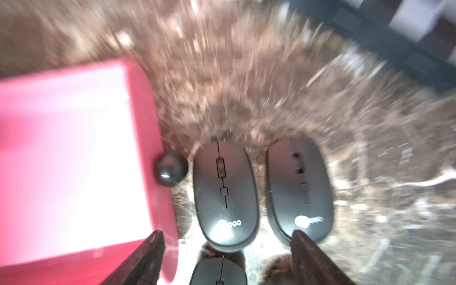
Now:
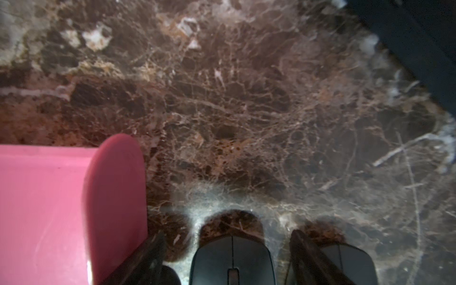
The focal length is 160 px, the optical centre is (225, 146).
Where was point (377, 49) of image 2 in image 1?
[290, 10]
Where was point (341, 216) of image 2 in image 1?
[296, 123]
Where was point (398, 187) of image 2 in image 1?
[331, 95]
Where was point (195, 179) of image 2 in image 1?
[190, 113]
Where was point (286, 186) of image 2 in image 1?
[251, 107]
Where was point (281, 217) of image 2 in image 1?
[252, 131]
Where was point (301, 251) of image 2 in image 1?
on the gripper
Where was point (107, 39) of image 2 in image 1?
[129, 36]
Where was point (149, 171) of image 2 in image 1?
[160, 112]
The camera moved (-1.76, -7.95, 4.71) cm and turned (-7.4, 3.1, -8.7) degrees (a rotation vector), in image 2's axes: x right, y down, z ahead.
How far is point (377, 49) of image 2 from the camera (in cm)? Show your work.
Same point in image 1: (290, 10)
Lens distortion: small, but non-square pixels can throw off triangulation
Estimated depth ≈ 9.8 cm
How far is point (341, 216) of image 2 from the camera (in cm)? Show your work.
Same point in image 1: (296, 123)
Lens distortion: small
Corrected for the turn = (296, 123) rotated by (7.4, -3.1, 8.7) degrees = (292, 113)
Parallax in y = 113 - 216 = -103 px
Pixels from centre = 113 - 146 = -33 px
Depth = (focal length * move down - pixels from centre * move ahead) / parallax = (160 * (-7.95) - (-33) * 4.71) / (-103) = (-1272 - (-155.43)) / (-103) = -1116.57 / (-103) = 10.8 cm
